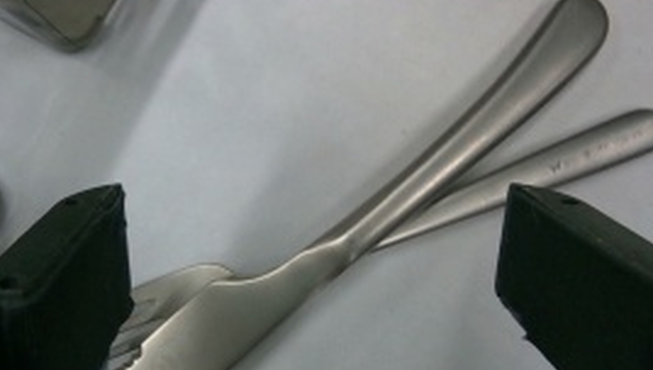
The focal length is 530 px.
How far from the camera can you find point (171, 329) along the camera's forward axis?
0.480 ft

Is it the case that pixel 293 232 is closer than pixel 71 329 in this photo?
No

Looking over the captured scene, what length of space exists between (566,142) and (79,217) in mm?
138

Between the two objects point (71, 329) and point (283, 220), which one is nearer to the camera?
point (71, 329)

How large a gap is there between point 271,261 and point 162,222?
0.113ft

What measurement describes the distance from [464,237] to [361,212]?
0.031 meters

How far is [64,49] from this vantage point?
0.156 meters

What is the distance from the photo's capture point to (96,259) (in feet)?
0.262

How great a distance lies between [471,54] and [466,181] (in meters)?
0.039

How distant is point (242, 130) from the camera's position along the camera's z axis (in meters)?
0.158

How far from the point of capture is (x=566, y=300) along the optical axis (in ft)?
0.284

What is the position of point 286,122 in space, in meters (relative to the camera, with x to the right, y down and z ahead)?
(-0.012, -0.019, 0.159)

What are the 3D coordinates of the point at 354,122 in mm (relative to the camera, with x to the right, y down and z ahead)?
(8, -19, 161)

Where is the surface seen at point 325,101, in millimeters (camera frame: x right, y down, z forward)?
(-1, -25, 161)

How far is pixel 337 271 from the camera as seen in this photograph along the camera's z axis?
154 millimetres

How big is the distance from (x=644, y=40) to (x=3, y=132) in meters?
0.197

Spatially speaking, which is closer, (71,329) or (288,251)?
(71,329)

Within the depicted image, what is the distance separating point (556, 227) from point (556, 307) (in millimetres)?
13

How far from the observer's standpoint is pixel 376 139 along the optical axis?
16.0 cm

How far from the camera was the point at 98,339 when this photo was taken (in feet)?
0.266

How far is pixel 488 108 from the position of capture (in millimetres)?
162
